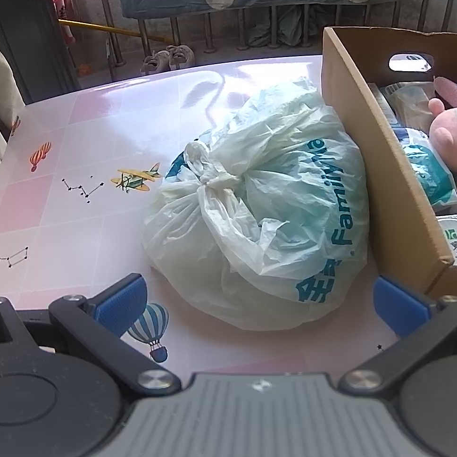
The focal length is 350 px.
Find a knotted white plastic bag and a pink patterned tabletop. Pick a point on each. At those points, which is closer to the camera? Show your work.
Knotted white plastic bag: at (257, 212), depth ≈ 29.3 cm
Pink patterned tabletop: at (77, 212), depth ≈ 40.4 cm
Compare the depths: 29.3 < 40.4
Closer to the camera: knotted white plastic bag
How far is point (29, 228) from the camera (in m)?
0.39
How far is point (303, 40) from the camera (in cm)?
153.3
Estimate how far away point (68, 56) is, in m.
0.86
